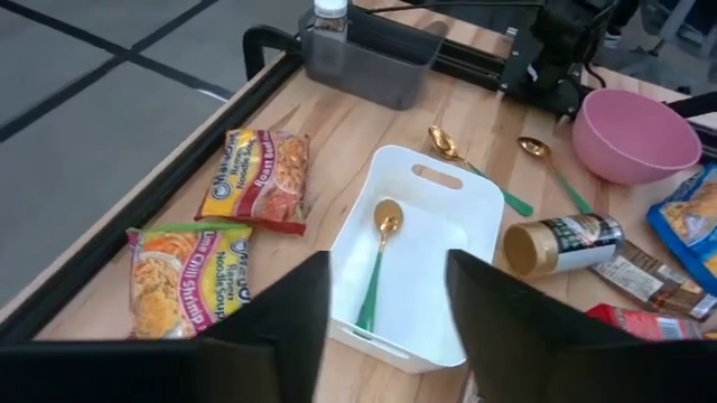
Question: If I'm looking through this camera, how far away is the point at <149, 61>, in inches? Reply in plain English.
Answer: The point at <149, 61> is at a depth of 76.5 in.

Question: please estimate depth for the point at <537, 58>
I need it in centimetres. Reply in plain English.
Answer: From the viewpoint of this photo, the point at <537, 58> is 55.5 cm away.

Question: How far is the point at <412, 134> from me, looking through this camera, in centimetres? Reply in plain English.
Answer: The point at <412, 134> lies at roughly 51.8 cm from the camera.

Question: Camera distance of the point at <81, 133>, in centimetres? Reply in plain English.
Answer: Along the camera's viewing axis, the point at <81, 133> is 159.5 cm out.

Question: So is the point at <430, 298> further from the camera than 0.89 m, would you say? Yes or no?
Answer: No.

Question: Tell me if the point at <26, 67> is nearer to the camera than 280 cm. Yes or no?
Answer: Yes.

